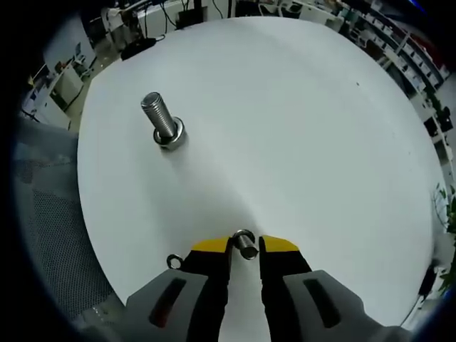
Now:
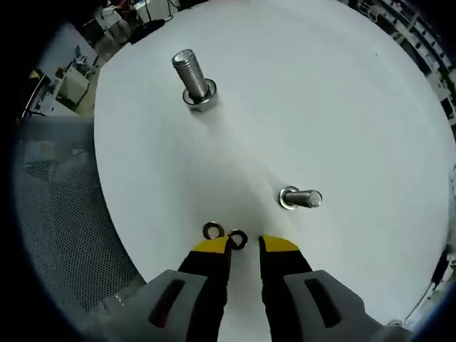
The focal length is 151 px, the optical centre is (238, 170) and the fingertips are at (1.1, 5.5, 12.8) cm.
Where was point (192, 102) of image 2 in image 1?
[160, 142]
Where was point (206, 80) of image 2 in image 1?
[175, 119]
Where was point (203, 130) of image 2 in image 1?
[172, 168]
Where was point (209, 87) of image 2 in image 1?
[177, 128]
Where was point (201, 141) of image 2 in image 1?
[168, 179]
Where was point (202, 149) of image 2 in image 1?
[169, 186]
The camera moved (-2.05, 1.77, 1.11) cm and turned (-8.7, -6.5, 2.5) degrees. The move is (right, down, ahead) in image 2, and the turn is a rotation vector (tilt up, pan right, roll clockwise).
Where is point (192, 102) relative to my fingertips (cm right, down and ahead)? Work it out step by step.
In image 1: (160, 142)
Lens distortion: too large to triangulate
Depth ~ 13.5 cm
Right of the camera ~ -4.6 cm
Down from the camera ~ -6.7 cm
From the fingertips = (right, down, depth) - fingertips = (-4.6, -6.7, 13.5) - (1.1, 5.5, 12.8) = (-5.7, -12.2, 0.7) cm
If I closed now, would that point be between the fingertips? no
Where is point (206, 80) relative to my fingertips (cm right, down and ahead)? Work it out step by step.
In image 1: (175, 119)
Lens distortion: too large to triangulate
Depth ~ 13.5 cm
Right of the camera ~ -3.3 cm
Down from the camera ~ -9.3 cm
From the fingertips = (right, down, depth) - fingertips = (-3.3, -9.3, 13.5) - (1.1, 5.5, 12.8) = (-4.4, -14.8, 0.7) cm
If I closed now, would that point be between the fingertips? no
